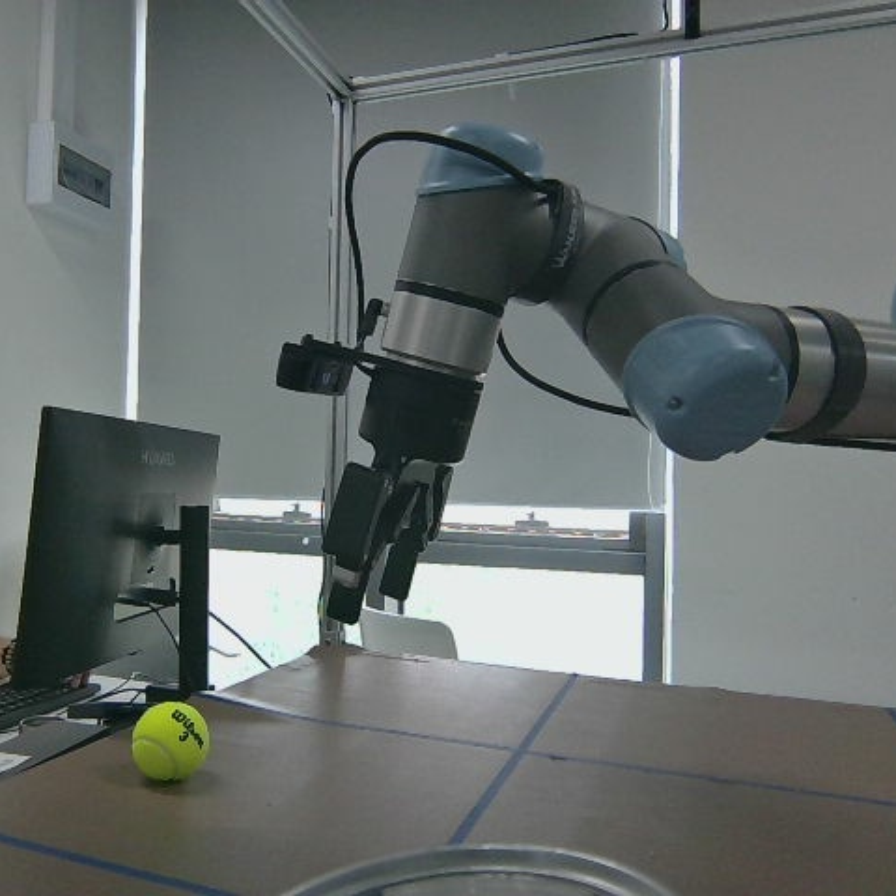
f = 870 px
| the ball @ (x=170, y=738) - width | 6.7 cm |
